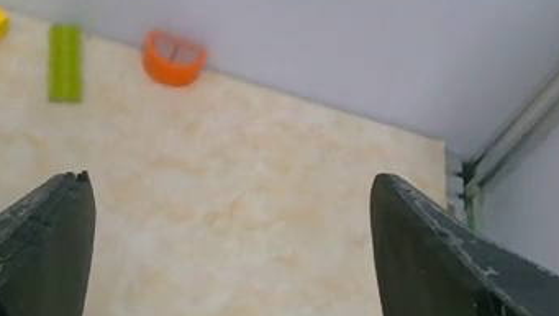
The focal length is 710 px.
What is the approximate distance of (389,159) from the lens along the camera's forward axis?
77.7cm

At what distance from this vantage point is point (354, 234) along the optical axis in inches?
27.97

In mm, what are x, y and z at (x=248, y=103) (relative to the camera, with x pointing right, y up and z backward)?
(-34, 59, -760)

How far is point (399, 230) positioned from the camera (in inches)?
5.13

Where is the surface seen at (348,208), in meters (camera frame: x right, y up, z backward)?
(0.068, -0.050, -0.726)

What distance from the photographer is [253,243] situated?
0.671 metres

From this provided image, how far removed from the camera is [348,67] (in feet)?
2.446

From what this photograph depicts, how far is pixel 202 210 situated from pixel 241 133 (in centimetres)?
10.4

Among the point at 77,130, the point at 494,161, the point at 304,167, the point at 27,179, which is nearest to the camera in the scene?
the point at 27,179

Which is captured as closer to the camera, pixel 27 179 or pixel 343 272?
pixel 27 179

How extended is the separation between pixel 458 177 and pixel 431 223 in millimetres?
721

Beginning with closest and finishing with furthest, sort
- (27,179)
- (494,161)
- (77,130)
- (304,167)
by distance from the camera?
(27,179)
(77,130)
(304,167)
(494,161)

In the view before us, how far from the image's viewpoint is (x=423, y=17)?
67.8 cm

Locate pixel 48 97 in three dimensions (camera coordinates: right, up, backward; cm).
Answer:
(-22.9, 6.0, -69.0)

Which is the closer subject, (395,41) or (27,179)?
(27,179)

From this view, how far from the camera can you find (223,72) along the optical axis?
2.543 feet

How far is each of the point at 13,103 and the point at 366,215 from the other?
0.365 metres

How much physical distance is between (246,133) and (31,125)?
21.5cm

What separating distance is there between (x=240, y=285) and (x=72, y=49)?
29.6cm

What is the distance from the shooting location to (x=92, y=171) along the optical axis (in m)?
0.661

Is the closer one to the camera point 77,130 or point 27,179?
point 27,179

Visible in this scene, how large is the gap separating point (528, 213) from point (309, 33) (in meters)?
0.287

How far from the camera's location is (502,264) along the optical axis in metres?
0.099
